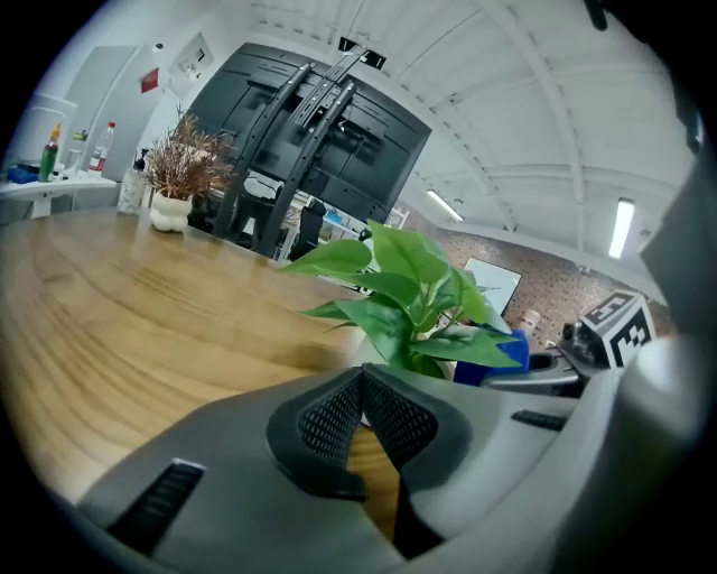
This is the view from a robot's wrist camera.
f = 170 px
farthest of the spot at pixel x=513, y=231 and the spot at pixel x=419, y=401 ... The spot at pixel x=513, y=231.
camera range to the spot at pixel x=257, y=327 ... 0.2m.
the spot at pixel x=416, y=203 camera range ... 3.8m.
the spot at pixel x=416, y=203 to the spot at pixel x=419, y=401 dist ... 4.5m.
the spot at pixel x=506, y=265 distance from viewpoint ... 3.0m.
the spot at pixel x=513, y=231 to the spot at pixel x=506, y=265 straight line ... 0.9m.
dist the spot at pixel x=486, y=197 to the spot at pixel x=421, y=403 ... 4.1m.
the spot at pixel x=486, y=197 z distance from camera ... 2.7m.
